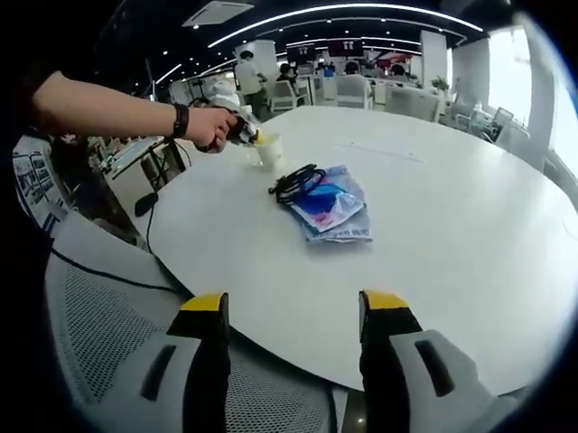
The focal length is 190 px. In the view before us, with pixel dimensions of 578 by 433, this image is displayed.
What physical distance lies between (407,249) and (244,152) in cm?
58.0

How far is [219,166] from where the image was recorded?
0.584 m

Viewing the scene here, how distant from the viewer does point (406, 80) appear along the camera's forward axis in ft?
11.770

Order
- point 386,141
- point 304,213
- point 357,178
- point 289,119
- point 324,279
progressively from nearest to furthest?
point 324,279 → point 304,213 → point 357,178 → point 386,141 → point 289,119

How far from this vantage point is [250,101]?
3.208m

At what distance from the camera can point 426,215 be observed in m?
0.311

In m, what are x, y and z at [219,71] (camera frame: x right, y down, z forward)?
(-2.268, -4.392, 4.431)

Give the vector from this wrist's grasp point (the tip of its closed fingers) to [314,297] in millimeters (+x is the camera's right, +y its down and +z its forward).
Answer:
(18, 59, 111)

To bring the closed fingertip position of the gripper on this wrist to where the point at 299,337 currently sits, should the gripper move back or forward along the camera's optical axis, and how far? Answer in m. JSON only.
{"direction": "forward", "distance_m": 0.070}

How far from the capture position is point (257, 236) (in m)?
0.336

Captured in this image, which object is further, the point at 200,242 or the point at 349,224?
the point at 200,242

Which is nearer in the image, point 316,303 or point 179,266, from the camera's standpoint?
point 316,303

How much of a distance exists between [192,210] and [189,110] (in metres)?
0.252

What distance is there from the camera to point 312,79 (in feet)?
10.713

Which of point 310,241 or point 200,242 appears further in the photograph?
point 200,242

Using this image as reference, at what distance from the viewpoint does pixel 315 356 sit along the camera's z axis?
0.576ft

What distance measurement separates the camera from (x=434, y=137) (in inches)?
23.62

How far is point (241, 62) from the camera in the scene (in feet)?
8.351

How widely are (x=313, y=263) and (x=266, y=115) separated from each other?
3.612m

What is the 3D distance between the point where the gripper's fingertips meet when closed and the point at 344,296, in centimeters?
13.2

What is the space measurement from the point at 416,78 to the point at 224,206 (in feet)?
19.167

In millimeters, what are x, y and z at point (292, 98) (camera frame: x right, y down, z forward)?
(-8, -1769, 2595)

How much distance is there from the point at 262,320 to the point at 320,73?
4.860m

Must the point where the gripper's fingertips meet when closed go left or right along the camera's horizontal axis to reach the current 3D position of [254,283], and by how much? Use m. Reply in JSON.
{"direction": "left", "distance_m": 0.068}

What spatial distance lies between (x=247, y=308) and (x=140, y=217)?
45.9 cm

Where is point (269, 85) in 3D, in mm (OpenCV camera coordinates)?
(-388, -2138, 2677)

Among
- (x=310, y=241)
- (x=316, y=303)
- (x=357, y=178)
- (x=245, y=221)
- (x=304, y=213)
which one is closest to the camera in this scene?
(x=316, y=303)
